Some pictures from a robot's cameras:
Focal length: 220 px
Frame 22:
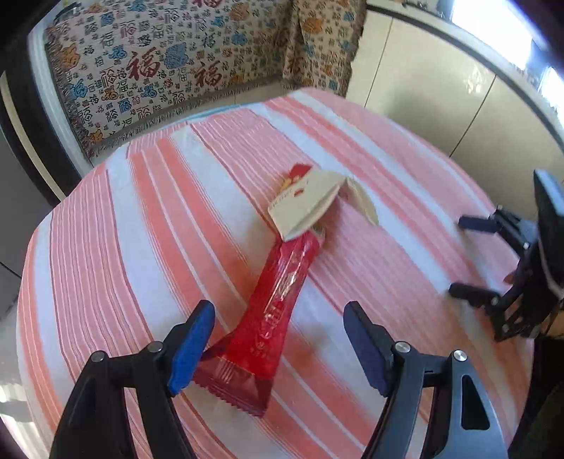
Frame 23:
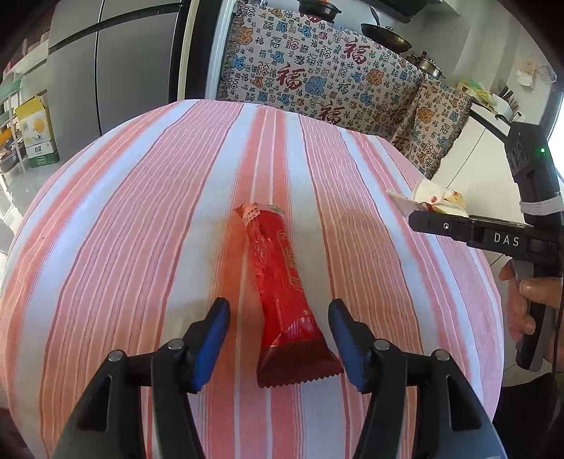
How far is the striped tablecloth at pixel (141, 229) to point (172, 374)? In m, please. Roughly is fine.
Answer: 0.14
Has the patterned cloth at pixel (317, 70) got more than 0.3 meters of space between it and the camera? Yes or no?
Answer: Yes.
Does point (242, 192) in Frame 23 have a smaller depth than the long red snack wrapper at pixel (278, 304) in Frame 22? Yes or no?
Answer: No.
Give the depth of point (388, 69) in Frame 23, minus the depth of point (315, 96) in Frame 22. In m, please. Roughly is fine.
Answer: 0.40
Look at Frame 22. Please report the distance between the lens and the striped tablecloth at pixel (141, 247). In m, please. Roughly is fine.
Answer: 0.16
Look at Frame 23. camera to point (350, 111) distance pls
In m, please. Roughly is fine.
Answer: 0.88
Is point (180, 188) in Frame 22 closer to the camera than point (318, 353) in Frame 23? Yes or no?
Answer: No.
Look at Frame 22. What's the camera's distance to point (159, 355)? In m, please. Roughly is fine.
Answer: 0.06
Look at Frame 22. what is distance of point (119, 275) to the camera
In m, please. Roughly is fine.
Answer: 0.14
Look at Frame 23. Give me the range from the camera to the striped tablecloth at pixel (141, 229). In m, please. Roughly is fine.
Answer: 0.16
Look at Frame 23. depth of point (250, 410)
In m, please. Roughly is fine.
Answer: 0.10
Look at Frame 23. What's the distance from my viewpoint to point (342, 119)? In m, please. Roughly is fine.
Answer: 0.92
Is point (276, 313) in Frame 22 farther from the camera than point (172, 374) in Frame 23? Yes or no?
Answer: Yes.
